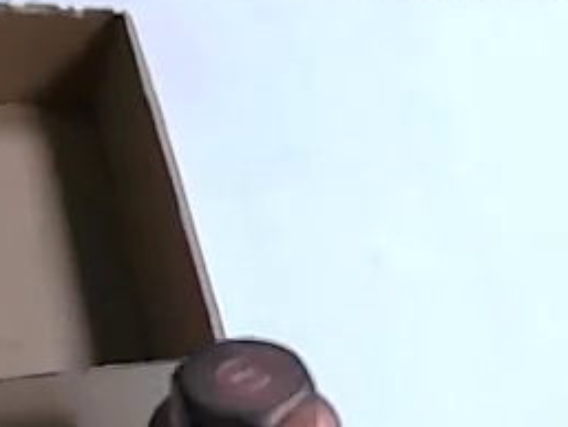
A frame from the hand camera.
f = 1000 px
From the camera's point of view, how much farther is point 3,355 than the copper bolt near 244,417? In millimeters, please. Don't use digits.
two hundred twenty-two millimetres
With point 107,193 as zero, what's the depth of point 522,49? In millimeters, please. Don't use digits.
one hundred thirty-nine millimetres
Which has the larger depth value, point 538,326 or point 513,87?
point 513,87
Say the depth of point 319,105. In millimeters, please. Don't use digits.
four hundred fifty-nine millimetres
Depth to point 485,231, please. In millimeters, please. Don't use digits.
four hundred forty-one millimetres
